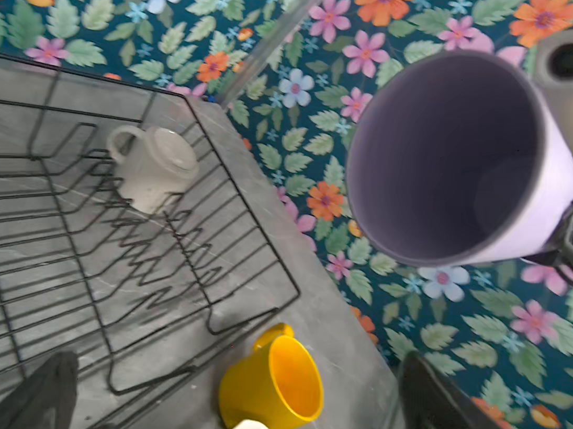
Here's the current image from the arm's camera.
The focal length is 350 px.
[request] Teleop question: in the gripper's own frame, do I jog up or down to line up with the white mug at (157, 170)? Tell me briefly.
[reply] It's down.
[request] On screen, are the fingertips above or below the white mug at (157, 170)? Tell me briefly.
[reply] In the frame, the fingertips are below the white mug at (157, 170).
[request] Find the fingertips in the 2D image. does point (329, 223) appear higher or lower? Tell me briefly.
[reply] In the 2D image, point (329, 223) appears higher than the fingertips.
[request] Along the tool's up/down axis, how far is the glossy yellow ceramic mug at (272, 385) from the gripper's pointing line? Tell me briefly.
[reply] 25.0 centimetres down relative to the gripper axis.
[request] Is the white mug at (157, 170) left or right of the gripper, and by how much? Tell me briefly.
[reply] From here, 9.7 centimetres to the left.
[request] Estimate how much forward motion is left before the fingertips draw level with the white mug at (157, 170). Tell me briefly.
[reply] Still 32.6 centimetres.
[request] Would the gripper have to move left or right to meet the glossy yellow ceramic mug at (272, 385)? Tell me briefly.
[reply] Going by the photo, right.
